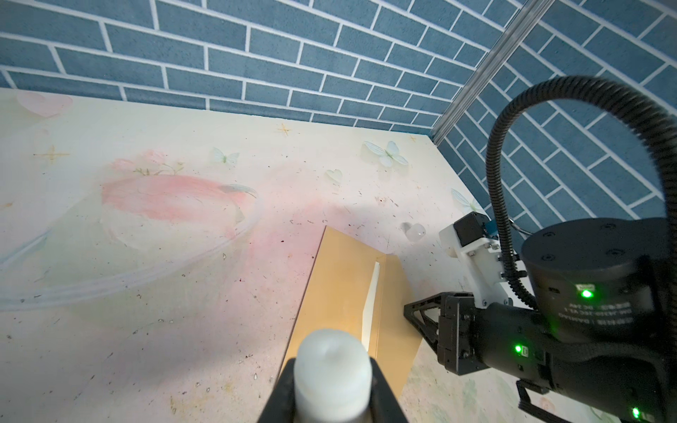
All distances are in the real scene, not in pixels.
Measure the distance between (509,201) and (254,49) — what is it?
2.164 ft

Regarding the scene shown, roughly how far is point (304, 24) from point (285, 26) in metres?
0.03

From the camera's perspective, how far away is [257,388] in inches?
9.46

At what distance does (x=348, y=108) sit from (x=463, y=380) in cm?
55.0

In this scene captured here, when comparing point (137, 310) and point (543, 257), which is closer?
point (543, 257)

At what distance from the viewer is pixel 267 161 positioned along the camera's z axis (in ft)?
1.37

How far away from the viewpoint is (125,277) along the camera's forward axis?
0.25m

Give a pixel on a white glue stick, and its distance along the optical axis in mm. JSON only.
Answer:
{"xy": [332, 351], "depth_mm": 71}

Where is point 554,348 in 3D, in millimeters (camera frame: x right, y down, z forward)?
(156, 75, 163)

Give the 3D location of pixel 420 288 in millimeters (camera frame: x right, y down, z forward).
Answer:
(148, 87, 388)

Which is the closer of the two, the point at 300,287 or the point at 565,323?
the point at 565,323

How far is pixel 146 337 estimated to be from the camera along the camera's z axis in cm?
23.1

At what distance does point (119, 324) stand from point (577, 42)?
859 millimetres

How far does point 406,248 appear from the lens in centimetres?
42.6

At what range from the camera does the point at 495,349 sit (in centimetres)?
20.9

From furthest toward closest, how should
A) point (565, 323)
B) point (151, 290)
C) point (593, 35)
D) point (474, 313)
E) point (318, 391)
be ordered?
point (593, 35), point (151, 290), point (474, 313), point (565, 323), point (318, 391)

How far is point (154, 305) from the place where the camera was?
0.812 ft

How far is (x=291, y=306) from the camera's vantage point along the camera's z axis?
297 mm
